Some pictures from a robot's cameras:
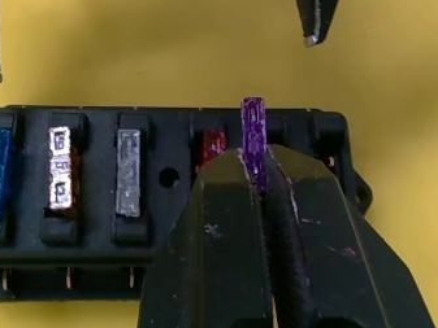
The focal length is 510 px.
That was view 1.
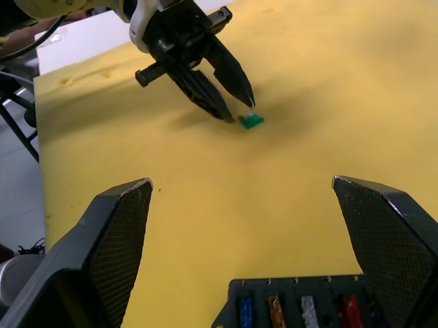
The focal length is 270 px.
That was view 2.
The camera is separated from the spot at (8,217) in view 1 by 11.1 centimetres.
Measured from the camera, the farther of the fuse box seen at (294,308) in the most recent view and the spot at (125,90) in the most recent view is the spot at (125,90) in the most recent view.
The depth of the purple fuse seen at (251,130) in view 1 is 10.2 centimetres.
